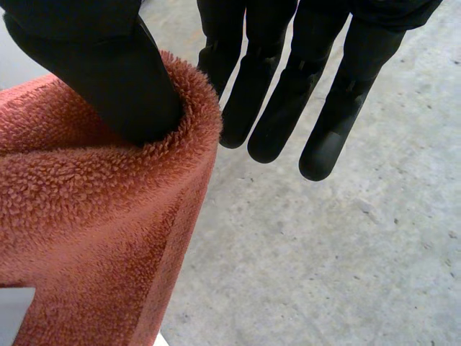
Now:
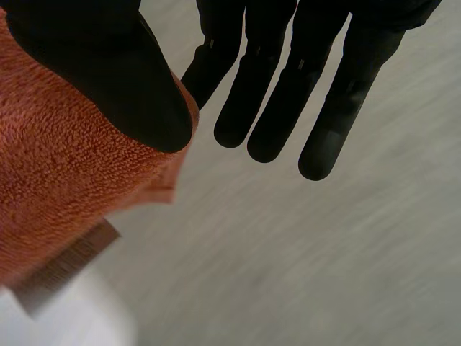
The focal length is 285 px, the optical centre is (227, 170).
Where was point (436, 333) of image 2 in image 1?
out of view
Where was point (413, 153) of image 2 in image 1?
out of view
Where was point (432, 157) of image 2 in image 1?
out of view
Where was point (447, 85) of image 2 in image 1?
out of view
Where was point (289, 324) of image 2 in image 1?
out of view
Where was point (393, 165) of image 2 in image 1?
out of view
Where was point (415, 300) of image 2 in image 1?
out of view
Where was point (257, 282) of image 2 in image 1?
out of view
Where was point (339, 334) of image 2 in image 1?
out of view
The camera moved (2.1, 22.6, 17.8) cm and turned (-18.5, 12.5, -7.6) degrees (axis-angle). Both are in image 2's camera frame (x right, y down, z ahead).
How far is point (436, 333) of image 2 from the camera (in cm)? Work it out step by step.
In image 1: out of view, so can't triangulate
Depth by eye ≈ 55.7 cm
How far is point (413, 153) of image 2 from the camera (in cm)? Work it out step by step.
In image 1: out of view, so can't triangulate
Depth by eye ≈ 54.3 cm
